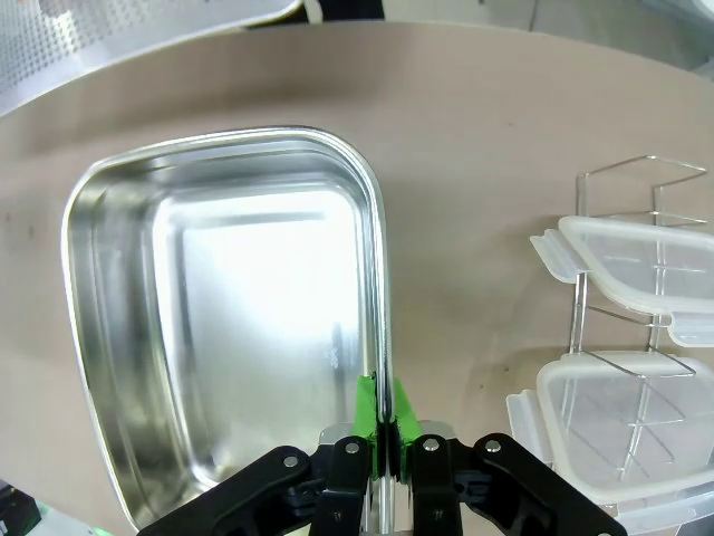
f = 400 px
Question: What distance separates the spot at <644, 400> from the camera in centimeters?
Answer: Close to 30.8 cm.

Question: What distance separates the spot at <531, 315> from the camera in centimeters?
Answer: Close to 31.9 cm.

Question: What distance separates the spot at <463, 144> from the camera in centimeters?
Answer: Close to 31.5 cm.

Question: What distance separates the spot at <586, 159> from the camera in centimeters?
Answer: Close to 30.2 cm.

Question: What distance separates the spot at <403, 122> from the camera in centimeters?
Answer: Close to 31.9 cm.

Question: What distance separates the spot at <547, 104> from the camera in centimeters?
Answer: Close to 30.2 cm.

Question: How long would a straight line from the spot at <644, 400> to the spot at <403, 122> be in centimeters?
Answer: Best guess: 34.4 cm.

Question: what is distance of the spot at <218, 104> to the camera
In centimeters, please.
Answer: 33.6 cm.

